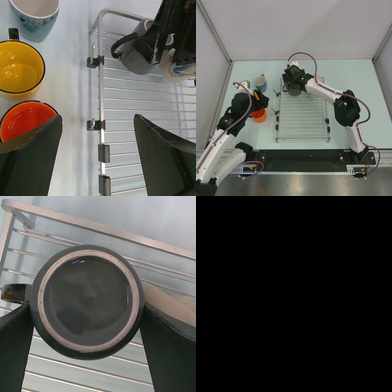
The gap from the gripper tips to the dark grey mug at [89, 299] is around 1.0 inches.
